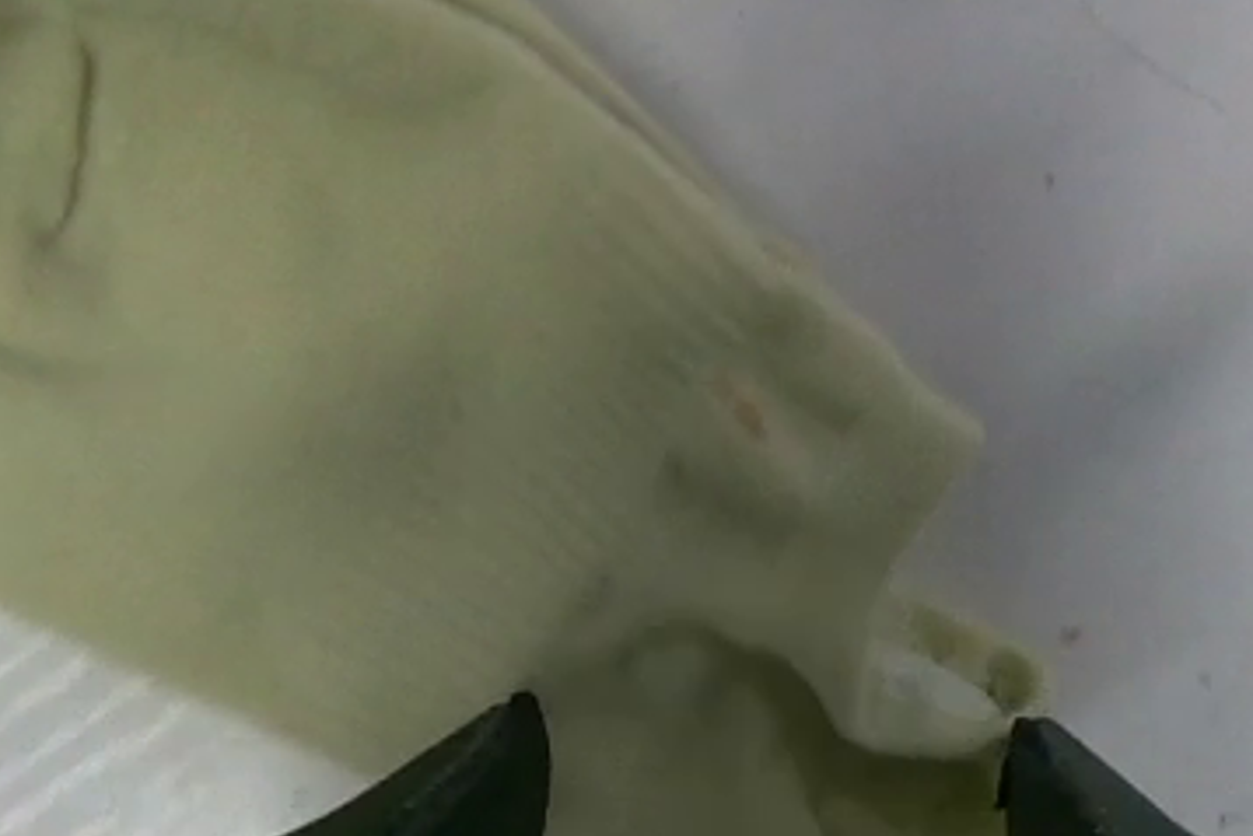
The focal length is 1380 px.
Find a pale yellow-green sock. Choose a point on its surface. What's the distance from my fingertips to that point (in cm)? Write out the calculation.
Where the fingertips would meet: pixel (773, 742), depth ≈ 14.9 cm
Pale yellow-green sock: pixel (208, 274), depth ≈ 12.9 cm
Ahead = object depth - fingertip depth = 12.9 - 14.9 = -2.0 cm
Right of the fingertips ≈ -5.3 cm
Down from the fingertips ≈ -4.7 cm
Distance = sqrt(ahead^2 + right^2 + down^2) = sqrt((-2.0)^2 + (-5.3)^2 + (-4.7)^2) = 7.4 cm
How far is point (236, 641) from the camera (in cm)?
14.2
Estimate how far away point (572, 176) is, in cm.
13.3
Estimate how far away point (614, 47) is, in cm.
14.4
